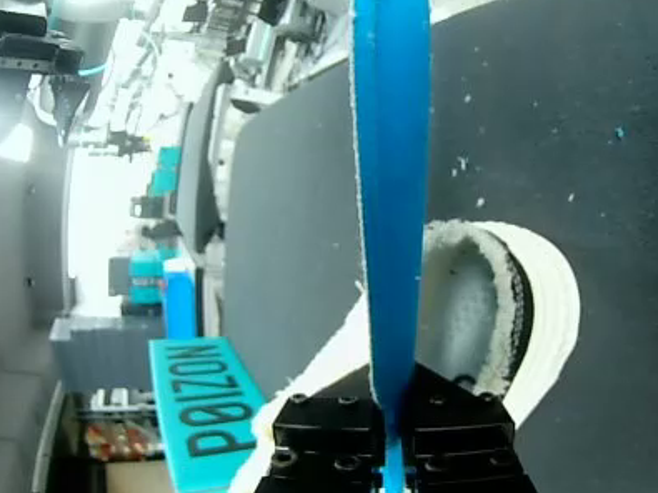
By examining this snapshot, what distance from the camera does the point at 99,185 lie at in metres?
3.45

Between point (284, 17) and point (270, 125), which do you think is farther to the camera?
point (284, 17)

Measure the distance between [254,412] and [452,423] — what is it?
41.7 cm

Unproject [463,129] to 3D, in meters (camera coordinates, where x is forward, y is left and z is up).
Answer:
(0.173, -0.071, 0.064)

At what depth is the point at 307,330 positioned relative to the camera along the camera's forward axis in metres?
0.33

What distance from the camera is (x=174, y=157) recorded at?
2604 mm

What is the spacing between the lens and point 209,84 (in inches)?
52.55

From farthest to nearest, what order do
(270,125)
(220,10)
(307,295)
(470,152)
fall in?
(220,10) > (270,125) > (307,295) > (470,152)

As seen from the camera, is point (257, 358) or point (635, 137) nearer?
point (635, 137)

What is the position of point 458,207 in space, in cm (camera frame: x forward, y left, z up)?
(17.6, -6.8, 2.1)

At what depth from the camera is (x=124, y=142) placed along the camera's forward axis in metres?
1.28

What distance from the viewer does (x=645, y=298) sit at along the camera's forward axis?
3.52 inches

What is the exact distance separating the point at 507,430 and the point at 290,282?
31.5 centimetres

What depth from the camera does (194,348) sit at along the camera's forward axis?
58.8 centimetres

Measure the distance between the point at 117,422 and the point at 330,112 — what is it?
159.40 inches

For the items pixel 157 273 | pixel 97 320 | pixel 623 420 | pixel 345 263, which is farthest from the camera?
pixel 157 273

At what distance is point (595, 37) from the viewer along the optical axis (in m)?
0.10

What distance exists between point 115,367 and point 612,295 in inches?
76.34

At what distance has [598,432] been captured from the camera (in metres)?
0.10

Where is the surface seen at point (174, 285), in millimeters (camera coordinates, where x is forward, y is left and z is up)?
(1376, 656, -163)

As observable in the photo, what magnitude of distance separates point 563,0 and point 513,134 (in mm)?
79

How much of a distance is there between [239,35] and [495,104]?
3643 millimetres

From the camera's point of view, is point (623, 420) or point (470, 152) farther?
point (470, 152)
